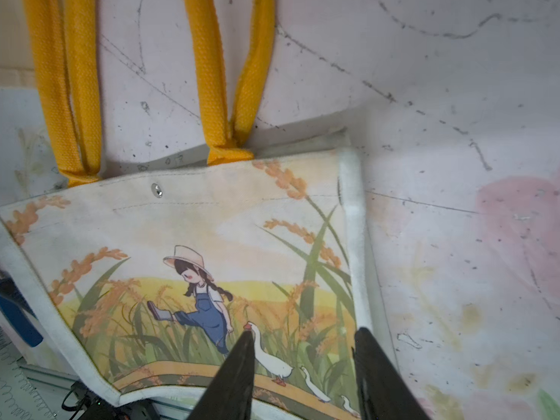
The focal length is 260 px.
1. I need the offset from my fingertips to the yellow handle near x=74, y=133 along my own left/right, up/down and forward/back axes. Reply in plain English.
18.3 cm to the left, 4.1 cm up and 13.9 cm forward.
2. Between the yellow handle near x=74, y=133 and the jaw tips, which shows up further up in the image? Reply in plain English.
In the image, the yellow handle near x=74, y=133 appears further up.
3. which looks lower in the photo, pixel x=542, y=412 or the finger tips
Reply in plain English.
Pixel x=542, y=412 is lower in the photo.
